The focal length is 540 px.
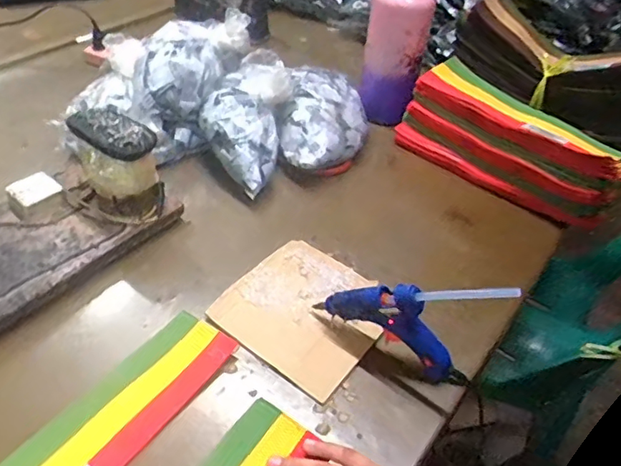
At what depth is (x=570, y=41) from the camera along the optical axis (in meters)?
0.775

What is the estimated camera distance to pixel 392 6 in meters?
0.750

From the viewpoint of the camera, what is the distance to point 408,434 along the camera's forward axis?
19.34 inches

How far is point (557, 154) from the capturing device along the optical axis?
669mm

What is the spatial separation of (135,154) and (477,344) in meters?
0.431

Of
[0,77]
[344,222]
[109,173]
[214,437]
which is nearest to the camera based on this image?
[214,437]

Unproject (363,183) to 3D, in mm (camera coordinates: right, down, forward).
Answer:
(78, -73, 788)

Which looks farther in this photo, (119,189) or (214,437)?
(119,189)

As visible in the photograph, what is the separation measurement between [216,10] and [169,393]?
33.20 inches

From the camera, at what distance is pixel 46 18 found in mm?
976

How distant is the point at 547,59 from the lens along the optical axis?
760 mm

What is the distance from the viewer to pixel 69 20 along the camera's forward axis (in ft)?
3.237

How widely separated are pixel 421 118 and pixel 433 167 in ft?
0.250

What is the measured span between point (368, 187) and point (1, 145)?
541 millimetres

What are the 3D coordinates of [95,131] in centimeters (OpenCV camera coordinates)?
(-23.2, -10.9, 58.0)

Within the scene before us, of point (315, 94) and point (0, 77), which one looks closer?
point (315, 94)

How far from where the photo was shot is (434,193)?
2.628ft

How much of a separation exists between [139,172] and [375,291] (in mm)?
293

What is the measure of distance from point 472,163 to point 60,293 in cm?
55.7

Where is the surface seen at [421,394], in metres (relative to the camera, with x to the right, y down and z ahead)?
(0.107, 0.156, 0.519)

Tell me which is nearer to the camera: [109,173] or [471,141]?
[109,173]

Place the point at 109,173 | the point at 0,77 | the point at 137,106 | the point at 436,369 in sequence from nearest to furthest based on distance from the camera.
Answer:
the point at 436,369
the point at 109,173
the point at 137,106
the point at 0,77

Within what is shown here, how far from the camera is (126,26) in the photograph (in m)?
1.159
